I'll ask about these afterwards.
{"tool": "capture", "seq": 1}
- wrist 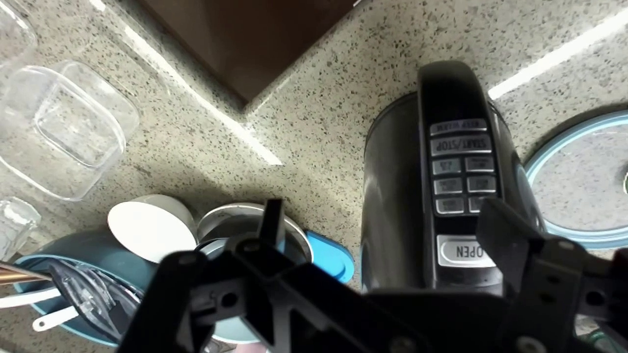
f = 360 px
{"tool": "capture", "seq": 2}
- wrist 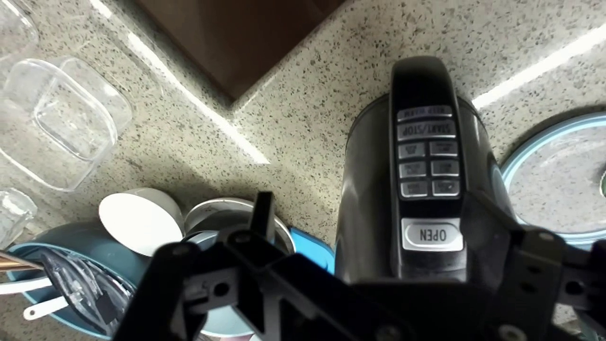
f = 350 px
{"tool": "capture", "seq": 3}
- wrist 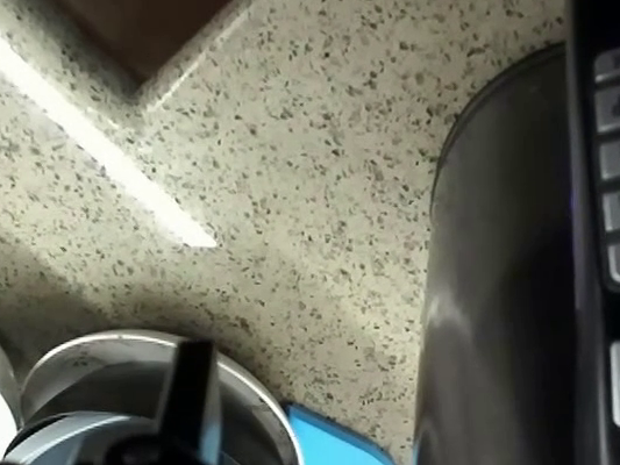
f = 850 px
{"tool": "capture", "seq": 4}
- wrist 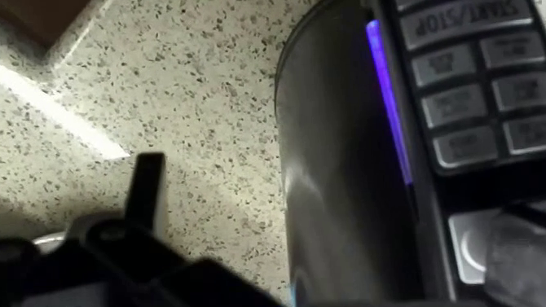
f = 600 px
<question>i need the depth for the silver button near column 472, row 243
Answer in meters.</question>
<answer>about 0.148m</answer>
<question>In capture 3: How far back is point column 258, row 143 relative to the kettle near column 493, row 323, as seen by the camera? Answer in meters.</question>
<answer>about 0.159m</answer>
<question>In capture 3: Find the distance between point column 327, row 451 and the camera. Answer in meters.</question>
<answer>about 0.504m</answer>
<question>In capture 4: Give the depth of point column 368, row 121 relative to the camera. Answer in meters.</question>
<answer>about 0.245m</answer>
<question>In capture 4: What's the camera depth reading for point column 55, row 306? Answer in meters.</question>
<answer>about 0.109m</answer>
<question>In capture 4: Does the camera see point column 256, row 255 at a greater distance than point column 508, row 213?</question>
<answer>yep</answer>
